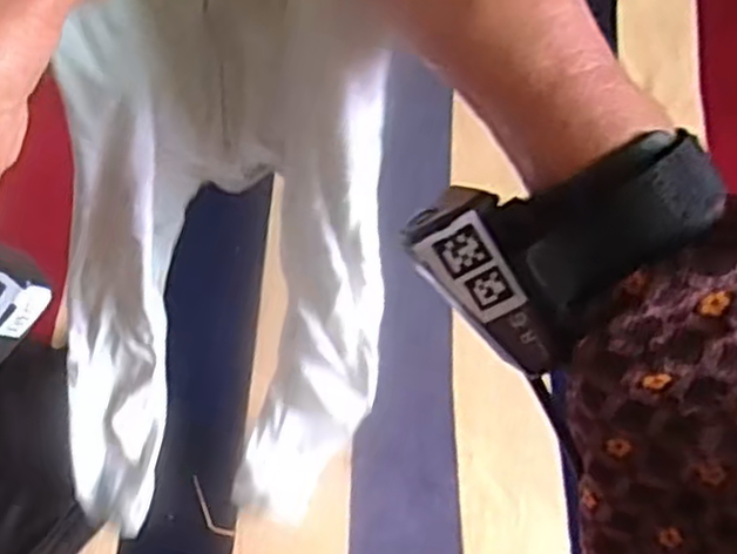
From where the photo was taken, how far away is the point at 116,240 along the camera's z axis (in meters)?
0.44

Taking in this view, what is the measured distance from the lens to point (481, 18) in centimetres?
26.6

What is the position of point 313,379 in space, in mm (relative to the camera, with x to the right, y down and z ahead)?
(-51, 93, 718)

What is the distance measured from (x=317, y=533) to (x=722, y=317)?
62.9cm

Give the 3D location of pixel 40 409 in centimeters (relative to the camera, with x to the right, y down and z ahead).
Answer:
(-33.6, 13.4, 77.6)

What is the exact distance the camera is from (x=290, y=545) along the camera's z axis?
811 mm

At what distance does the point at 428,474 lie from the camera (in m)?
0.88

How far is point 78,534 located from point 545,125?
0.68 meters

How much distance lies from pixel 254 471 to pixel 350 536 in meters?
0.14

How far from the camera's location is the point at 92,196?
40.6 centimetres

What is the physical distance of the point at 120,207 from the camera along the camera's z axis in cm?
40.9

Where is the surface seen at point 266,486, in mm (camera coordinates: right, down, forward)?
(-103, 212, 795)

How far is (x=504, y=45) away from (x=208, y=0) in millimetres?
182

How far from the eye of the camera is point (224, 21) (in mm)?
404

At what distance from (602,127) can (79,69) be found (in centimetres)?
19.8

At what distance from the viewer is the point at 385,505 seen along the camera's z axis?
87.0 centimetres

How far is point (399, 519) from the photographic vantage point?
0.86m
